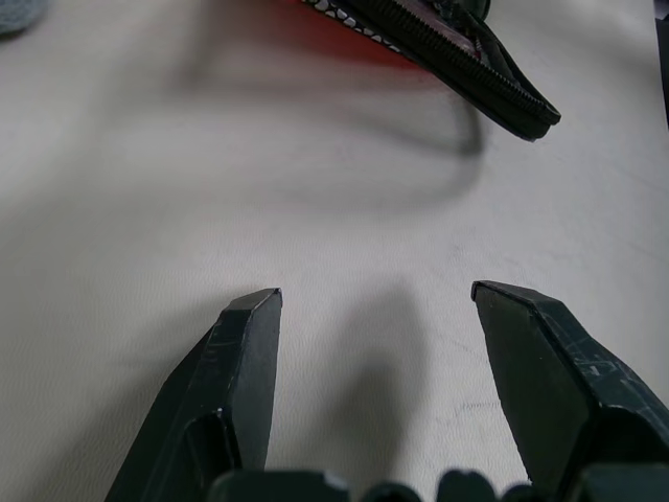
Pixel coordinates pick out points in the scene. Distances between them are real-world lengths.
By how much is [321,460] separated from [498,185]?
0.406 ft

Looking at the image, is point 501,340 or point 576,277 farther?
point 576,277

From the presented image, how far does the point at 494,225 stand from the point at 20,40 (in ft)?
0.62

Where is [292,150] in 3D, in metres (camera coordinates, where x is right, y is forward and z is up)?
(-0.015, 0.149, 0.037)

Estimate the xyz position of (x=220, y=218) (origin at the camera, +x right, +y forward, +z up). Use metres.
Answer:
(-0.036, 0.128, 0.011)

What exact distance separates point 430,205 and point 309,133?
5.2cm

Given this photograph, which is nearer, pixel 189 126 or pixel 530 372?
pixel 530 372

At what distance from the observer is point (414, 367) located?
0.12 m

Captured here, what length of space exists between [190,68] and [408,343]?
13.1 centimetres

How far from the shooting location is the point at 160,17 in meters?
0.17

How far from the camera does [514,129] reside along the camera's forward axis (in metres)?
0.14

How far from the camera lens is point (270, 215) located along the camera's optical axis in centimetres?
13.2

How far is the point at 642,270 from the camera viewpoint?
0.16 m

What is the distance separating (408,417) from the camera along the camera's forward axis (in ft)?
0.36

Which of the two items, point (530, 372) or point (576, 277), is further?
point (576, 277)

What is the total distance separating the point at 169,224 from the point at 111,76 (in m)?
0.07

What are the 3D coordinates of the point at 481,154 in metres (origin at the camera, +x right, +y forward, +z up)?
(0.062, 0.173, 0.042)

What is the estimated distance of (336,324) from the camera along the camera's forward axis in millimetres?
118

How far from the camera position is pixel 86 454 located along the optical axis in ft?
0.29

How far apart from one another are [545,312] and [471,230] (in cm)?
7.8

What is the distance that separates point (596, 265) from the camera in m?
0.16
